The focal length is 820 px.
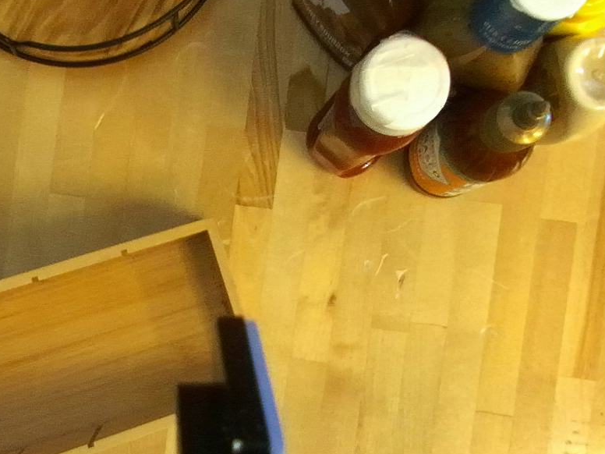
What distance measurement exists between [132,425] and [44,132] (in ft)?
0.763

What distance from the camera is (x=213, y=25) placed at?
62.8 centimetres

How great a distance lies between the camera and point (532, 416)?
64.2 cm

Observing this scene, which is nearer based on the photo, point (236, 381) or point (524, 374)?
point (236, 381)

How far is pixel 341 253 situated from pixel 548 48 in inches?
7.67

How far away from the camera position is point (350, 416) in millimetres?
622

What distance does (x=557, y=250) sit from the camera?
0.654m

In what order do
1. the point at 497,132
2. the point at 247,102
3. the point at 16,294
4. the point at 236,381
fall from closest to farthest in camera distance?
the point at 236,381 < the point at 497,132 < the point at 16,294 < the point at 247,102

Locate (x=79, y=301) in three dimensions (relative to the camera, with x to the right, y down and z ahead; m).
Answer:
(-0.165, 0.055, 0.589)

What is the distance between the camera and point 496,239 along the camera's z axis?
25.49 inches

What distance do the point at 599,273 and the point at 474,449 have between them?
0.160 m

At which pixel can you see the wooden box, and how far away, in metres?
(62, 349), 0.585 metres

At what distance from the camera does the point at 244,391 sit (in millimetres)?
120

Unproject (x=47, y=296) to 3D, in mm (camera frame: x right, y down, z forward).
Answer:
(-188, 51, 586)

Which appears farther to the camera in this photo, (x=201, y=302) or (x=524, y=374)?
(x=524, y=374)

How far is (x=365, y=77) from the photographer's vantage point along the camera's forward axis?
19.22 inches

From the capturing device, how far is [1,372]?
0.577m

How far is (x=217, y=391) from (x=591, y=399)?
0.574 metres
